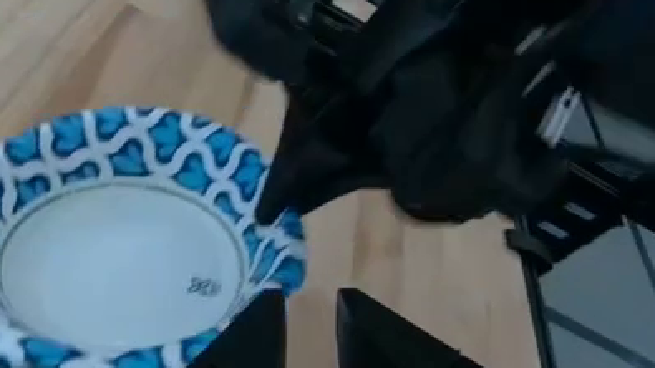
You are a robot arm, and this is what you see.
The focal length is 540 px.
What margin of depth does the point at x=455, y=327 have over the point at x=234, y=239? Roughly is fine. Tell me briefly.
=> About 145 mm further away.
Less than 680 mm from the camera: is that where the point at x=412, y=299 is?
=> yes
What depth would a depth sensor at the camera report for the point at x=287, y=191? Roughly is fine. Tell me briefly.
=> Roughly 276 mm from the viewpoint.
